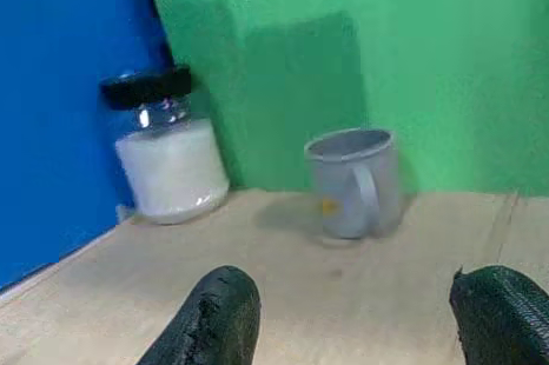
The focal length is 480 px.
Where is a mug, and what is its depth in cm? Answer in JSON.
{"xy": [355, 180], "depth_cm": 40.8}
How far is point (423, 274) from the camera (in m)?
0.37
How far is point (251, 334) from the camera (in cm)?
9.6
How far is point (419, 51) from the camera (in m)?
0.44
